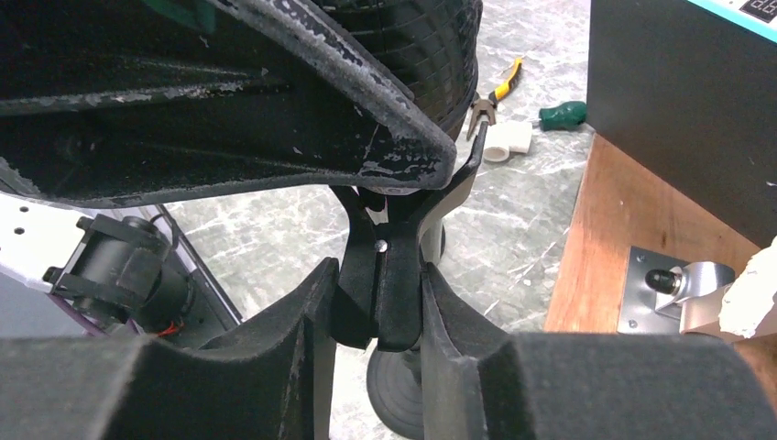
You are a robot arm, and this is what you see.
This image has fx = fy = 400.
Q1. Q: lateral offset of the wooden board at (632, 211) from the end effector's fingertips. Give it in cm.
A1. right: 27.4 centimetres

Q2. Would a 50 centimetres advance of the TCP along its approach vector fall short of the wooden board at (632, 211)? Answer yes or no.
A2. no

